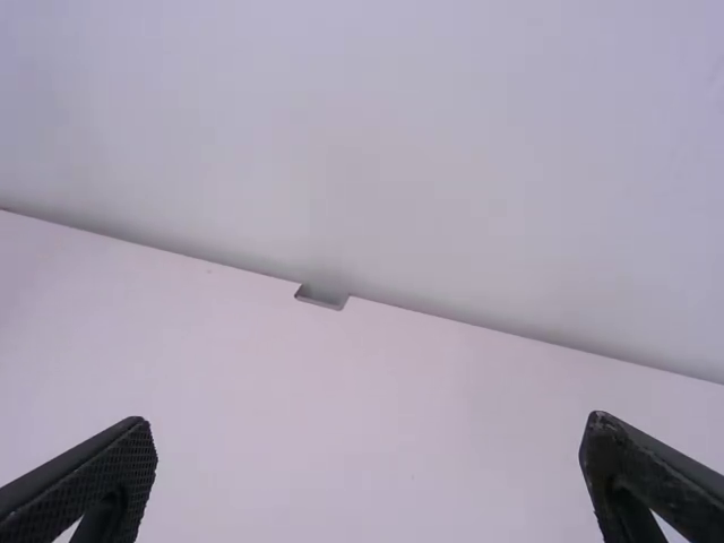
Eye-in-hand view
Prompt: Give me the range from the camera to pixel x=516, y=128. (in cm)
Response: 41.2 centimeters

Prompt: I need to know if pixel x=545, y=128 is closer than 24 centimeters to the camera. True or false?
Response: false

Prompt: In terms of distance from the camera, does pixel x=23, y=509 exceed pixel x=151, y=251? True or false?
Response: false

Prompt: distance camera pixel x=177, y=213
(in cm)
Response: 61.1 centimeters

Prompt: please estimate depth for pixel x=276, y=410
(in cm)
Response: 42.2 centimeters

Prompt: Compute the depth of pixel x=672, y=456 in camera coordinates. (in cm)
Response: 7.1 centimeters

